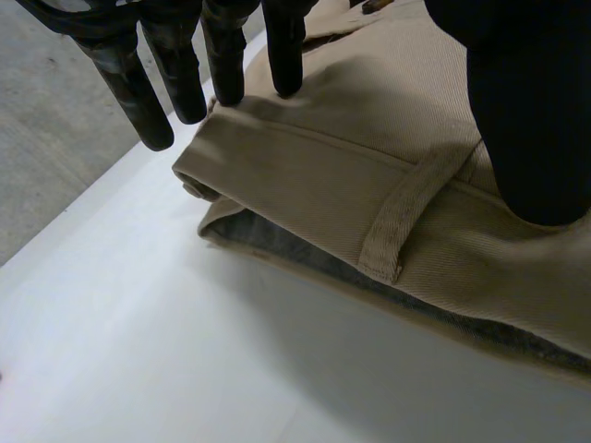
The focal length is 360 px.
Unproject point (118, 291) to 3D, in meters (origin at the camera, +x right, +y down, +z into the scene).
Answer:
(-0.113, 0.042, 0.229)

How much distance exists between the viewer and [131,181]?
40.8 centimetres

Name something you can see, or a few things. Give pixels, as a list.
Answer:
- cloth (368,138)

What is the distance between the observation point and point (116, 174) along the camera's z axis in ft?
1.587

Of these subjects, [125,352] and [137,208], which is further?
[137,208]

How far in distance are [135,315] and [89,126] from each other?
44.7cm

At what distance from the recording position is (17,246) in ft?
1.641

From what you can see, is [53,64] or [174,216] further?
[53,64]

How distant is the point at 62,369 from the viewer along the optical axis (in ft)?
0.652

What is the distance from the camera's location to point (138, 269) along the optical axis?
0.769ft

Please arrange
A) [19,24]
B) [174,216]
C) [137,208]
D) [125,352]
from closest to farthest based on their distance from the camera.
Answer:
[125,352]
[174,216]
[137,208]
[19,24]

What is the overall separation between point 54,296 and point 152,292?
0.133 metres

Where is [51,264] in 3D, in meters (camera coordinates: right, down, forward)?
(-0.240, 0.039, 0.352)

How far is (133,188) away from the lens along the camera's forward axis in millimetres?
379

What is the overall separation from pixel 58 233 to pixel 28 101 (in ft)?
0.660

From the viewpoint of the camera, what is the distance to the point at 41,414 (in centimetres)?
18.0

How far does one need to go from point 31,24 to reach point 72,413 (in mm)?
529

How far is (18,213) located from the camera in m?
0.496
